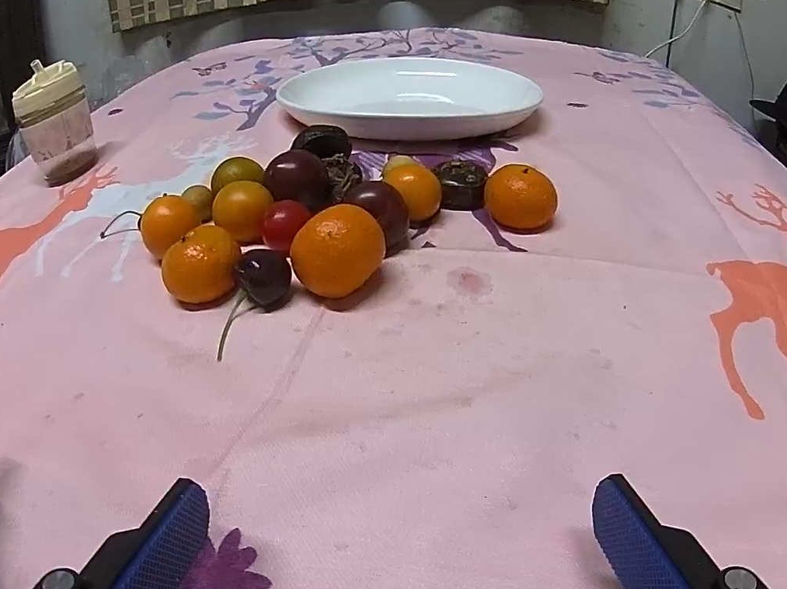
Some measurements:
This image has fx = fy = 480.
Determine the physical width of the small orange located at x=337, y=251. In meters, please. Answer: 0.044
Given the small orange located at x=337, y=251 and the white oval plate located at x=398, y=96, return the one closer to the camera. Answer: small orange
